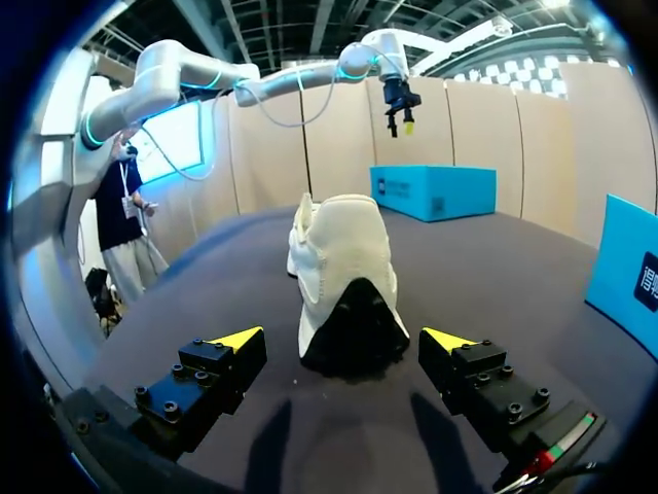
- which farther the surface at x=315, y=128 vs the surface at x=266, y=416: the surface at x=315, y=128
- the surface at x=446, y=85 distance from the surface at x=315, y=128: 141.6 cm
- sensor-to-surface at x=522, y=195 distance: 172.8 cm
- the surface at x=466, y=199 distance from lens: 51.8 cm
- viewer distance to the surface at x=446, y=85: 149.0 cm
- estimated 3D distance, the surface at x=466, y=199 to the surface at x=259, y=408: 62.4 cm
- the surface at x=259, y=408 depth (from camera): 11.7 cm
